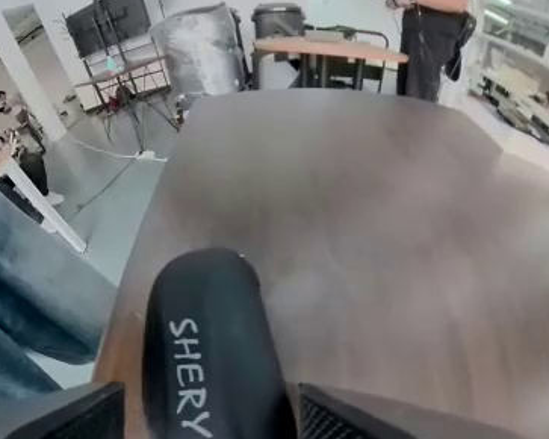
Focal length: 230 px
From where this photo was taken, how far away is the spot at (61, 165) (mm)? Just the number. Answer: 1982
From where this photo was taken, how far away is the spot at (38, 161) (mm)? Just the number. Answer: 1184
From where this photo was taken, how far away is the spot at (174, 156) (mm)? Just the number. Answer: 295
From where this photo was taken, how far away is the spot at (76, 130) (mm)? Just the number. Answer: 2760
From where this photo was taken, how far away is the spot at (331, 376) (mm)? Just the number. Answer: 121
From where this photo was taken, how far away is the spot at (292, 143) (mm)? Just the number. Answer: 311
